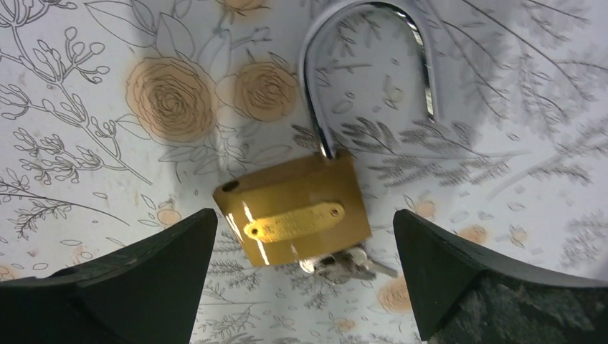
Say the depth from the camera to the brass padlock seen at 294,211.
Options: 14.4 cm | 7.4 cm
14.4 cm
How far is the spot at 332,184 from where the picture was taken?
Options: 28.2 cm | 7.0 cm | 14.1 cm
14.1 cm
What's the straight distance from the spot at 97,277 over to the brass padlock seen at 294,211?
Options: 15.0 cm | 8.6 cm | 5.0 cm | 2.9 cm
8.6 cm
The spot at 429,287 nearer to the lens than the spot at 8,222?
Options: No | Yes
Yes
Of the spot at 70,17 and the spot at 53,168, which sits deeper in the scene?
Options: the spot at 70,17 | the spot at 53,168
the spot at 53,168
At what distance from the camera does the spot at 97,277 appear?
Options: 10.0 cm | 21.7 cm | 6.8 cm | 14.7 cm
6.8 cm
